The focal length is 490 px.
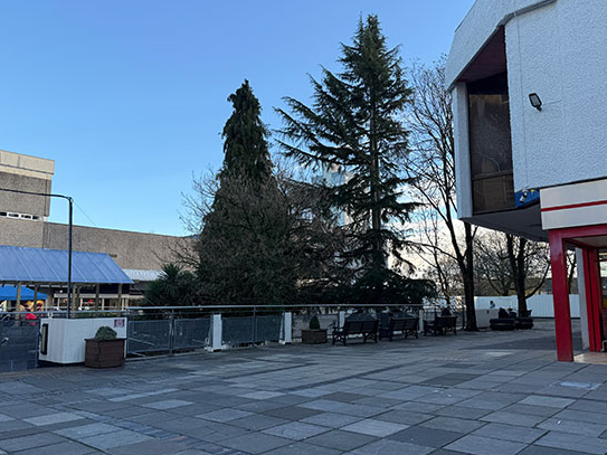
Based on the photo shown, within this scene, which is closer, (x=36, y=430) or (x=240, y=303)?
(x=36, y=430)

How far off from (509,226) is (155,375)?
13.9 metres

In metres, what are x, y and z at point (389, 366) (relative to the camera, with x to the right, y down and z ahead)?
(2.11, 3.41, 11.94)

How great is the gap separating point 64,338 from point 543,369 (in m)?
11.3

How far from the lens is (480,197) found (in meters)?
16.5

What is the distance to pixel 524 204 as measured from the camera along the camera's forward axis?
14.0 m

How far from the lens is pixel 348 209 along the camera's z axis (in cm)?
2800

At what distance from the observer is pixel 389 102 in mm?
28562

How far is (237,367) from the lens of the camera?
12.0m

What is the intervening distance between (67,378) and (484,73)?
51.3ft

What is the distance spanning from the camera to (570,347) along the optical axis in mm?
12128

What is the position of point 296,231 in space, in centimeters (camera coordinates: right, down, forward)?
(-32, 22, 2370)

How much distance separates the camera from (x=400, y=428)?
5.97m

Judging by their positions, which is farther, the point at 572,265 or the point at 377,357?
the point at 572,265

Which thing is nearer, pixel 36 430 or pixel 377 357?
pixel 36 430

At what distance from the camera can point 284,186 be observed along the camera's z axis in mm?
24983

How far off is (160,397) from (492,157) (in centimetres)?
1321

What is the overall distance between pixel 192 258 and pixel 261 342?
8.28m

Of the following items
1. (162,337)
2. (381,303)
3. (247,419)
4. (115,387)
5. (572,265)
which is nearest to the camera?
(247,419)

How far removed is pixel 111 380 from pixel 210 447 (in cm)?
569

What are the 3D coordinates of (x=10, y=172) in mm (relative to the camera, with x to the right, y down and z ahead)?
(-28527, -5327, 47717)

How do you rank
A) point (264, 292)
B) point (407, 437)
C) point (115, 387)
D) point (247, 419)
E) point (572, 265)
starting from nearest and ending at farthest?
point (407, 437), point (247, 419), point (115, 387), point (264, 292), point (572, 265)

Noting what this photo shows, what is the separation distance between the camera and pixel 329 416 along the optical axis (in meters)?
6.71
